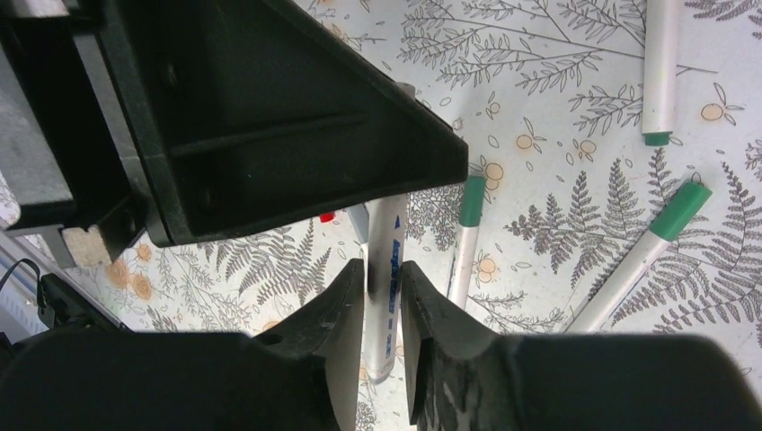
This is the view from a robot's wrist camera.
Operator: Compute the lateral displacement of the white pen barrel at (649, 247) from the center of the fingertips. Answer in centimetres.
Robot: 14.0 centimeters to the right.
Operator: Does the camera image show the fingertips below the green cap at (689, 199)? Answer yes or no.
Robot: Yes.
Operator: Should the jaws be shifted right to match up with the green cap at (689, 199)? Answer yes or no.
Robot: Yes.
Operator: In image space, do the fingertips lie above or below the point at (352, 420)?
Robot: Above.
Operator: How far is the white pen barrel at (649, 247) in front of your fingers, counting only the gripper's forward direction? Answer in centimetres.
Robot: 3.7 centimeters.
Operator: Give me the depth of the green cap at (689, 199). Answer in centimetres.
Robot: 19.4 centimeters.
